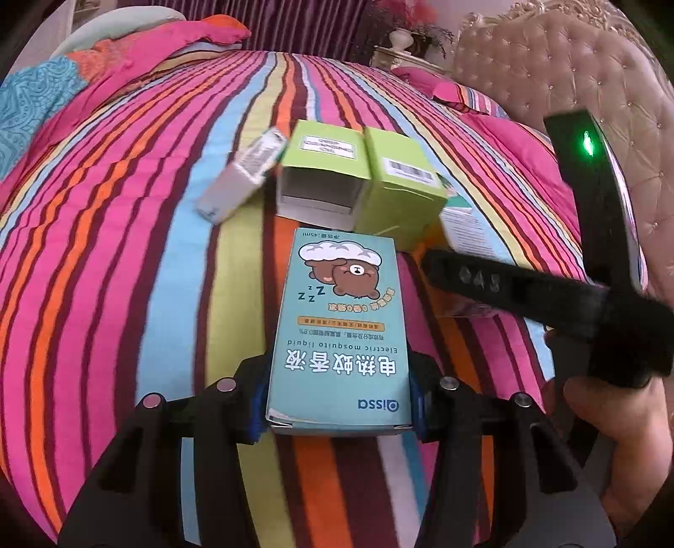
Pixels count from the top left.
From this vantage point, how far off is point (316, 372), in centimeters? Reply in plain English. Looks like 8.2 centimeters.
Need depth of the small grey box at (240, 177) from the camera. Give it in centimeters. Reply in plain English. Somewhere near 13.3 centimeters.
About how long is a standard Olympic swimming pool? An Olympic swimming pool is 50 metres long.
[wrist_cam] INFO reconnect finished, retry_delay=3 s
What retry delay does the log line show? 3 s
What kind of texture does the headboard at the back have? Padded with button tufting
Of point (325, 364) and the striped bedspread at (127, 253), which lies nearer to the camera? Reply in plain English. Closer: point (325, 364)
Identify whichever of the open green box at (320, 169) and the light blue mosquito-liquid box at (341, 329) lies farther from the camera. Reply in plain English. The open green box is further.
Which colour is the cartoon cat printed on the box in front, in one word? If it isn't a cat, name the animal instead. Bear
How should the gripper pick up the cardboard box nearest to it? Grip its sides gently, without crushing
